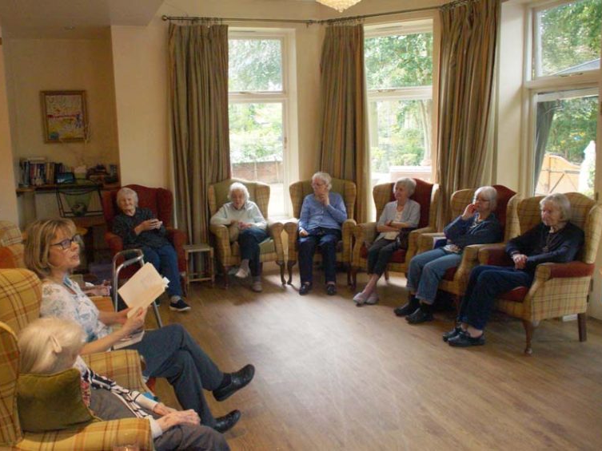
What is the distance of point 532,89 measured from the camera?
16.5ft

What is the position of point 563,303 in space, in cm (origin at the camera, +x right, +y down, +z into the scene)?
(171, 51, 386)

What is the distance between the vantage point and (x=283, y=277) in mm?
5649

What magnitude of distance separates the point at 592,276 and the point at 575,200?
2.03 feet

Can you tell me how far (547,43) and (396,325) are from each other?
2.67 m

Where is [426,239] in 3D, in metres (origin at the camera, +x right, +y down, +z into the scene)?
(1.01, 0.11, 4.76)

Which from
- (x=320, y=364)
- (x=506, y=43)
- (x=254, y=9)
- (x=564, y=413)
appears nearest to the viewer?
(x=564, y=413)

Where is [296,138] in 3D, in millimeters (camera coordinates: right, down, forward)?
(-51, -928, 6293)

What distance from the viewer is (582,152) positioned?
15.0ft

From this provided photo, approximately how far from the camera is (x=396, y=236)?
5.12 m

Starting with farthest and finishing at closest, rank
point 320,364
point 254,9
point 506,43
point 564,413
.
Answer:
point 254,9
point 506,43
point 320,364
point 564,413

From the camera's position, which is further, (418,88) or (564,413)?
(418,88)

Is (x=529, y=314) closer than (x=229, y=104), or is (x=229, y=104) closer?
(x=529, y=314)

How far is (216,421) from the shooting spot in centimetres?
283

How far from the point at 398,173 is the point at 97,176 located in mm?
3151

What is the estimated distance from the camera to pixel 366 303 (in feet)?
16.2

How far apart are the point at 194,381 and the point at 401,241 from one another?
9.23 ft

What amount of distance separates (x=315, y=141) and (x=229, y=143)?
944 millimetres

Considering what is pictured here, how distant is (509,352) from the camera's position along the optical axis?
380cm

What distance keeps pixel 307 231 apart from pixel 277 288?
61cm

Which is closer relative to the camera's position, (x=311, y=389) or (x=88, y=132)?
(x=311, y=389)

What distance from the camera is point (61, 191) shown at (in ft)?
19.8

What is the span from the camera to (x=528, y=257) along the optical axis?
157 inches
